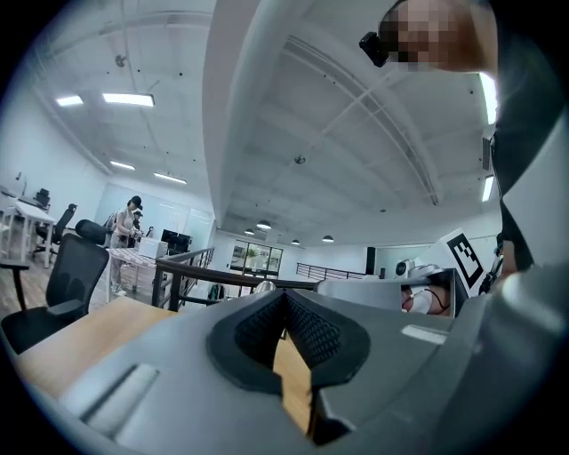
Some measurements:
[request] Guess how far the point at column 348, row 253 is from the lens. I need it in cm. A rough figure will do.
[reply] 585 centimeters
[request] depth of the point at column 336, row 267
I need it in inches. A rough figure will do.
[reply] 237 inches
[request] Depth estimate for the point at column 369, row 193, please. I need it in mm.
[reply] 3892 millimeters
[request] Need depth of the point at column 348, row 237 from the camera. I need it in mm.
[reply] 5643 millimeters
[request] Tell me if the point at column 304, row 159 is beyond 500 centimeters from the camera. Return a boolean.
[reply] false
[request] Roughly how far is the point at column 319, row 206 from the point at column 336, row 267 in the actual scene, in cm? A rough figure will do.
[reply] 306 centimeters
